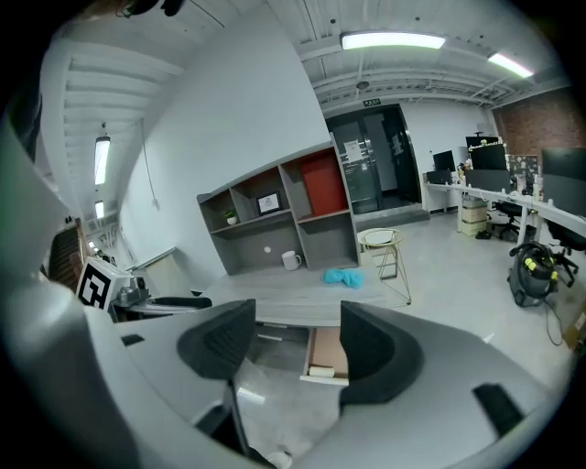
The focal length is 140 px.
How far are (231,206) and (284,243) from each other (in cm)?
44.9

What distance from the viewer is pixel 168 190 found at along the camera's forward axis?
106.5 cm

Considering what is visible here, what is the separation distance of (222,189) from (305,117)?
0.603m

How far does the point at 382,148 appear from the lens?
9.070 feet

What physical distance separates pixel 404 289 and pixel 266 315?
1404 millimetres

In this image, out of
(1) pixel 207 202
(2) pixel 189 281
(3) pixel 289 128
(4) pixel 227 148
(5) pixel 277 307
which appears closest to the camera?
(5) pixel 277 307

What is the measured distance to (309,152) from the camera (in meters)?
0.537

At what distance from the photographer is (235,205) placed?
736 mm

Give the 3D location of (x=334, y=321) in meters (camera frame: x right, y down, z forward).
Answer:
(0.127, 0.278, 0.394)

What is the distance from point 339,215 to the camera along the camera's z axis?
71.9cm

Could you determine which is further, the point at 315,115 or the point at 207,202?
the point at 207,202

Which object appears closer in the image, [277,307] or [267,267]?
[277,307]

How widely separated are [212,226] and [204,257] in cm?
48.8

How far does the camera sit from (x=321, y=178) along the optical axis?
64.2 cm

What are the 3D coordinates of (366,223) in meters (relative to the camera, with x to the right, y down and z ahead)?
(1.699, -0.270, 3.063)

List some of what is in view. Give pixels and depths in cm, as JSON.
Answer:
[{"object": "drawer", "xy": [326, 353], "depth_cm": 43.0}]

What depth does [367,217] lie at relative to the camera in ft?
10.357

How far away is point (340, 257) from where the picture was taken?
770 millimetres
